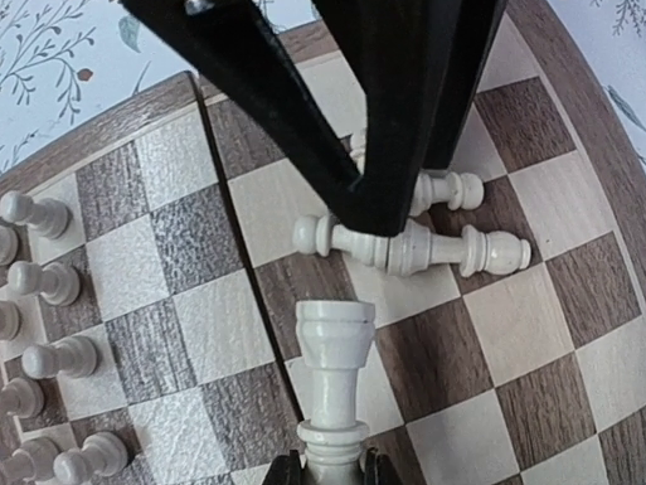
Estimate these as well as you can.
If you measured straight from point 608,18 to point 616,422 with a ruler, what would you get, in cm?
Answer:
My estimate is 18.6 centimetres.
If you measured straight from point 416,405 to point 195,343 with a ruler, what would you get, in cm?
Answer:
My estimate is 7.2 centimetres.
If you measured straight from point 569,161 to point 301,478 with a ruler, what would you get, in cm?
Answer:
My estimate is 12.7 centimetres.
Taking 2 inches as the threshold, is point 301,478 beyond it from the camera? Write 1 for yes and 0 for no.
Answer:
1
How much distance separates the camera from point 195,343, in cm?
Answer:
That's 13.2 centimetres.
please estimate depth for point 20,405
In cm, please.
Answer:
Roughly 12.5 centimetres.
